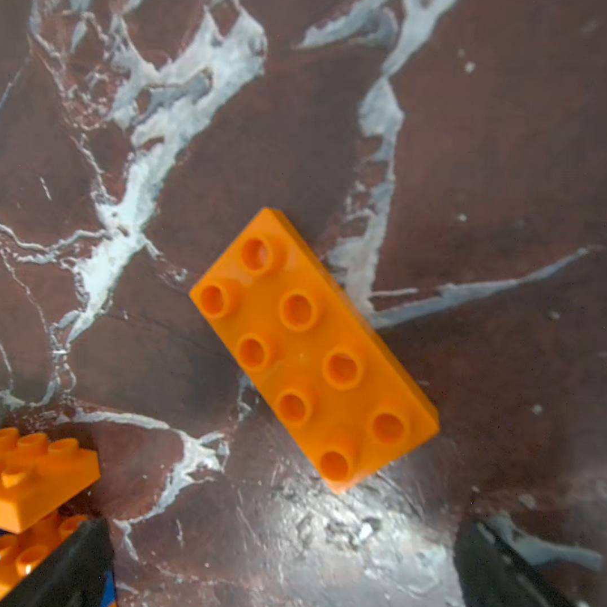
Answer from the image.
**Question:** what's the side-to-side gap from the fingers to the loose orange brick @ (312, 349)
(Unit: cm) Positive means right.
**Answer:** 0.7

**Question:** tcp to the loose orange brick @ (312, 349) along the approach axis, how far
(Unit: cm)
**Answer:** 1.8

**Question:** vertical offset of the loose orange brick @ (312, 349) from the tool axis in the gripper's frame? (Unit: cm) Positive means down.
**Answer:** -4.1

